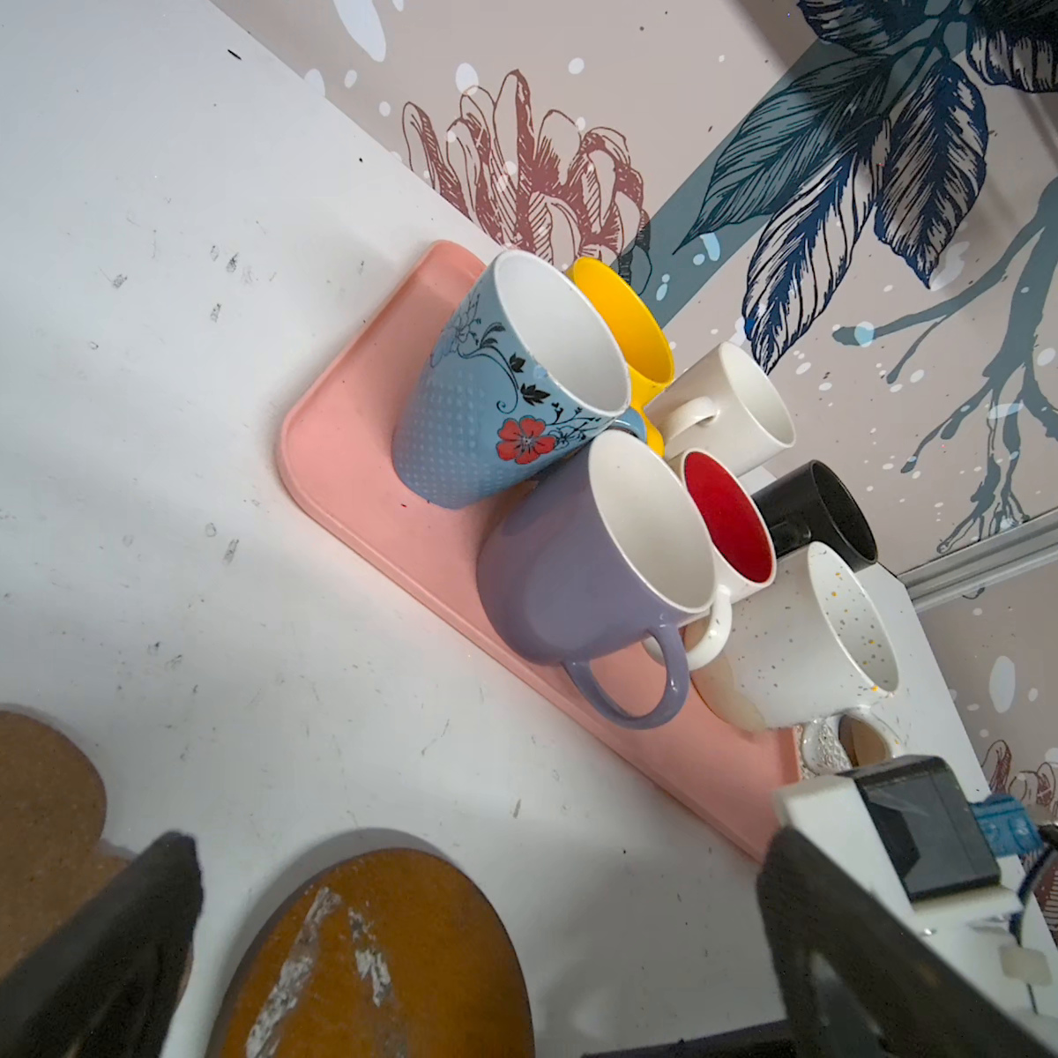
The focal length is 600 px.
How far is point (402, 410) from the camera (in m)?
0.327
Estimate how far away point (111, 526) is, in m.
0.209
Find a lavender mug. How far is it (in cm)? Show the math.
Pixel: (599, 556)
Edges: (529, 495), (687, 656)
Size in the image = sqrt((687 - 529)**2 + (656 - 495)**2) = 226 px
Actual size ~ 9.4 cm
Distance = focal length * actual size / size in the image = 600 * 9.4 / 226 = 25.0 cm
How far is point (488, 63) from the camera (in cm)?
45.3
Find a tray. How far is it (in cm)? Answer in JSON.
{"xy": [723, 769], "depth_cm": 36.3}
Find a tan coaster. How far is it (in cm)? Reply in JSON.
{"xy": [383, 972], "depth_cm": 18.9}
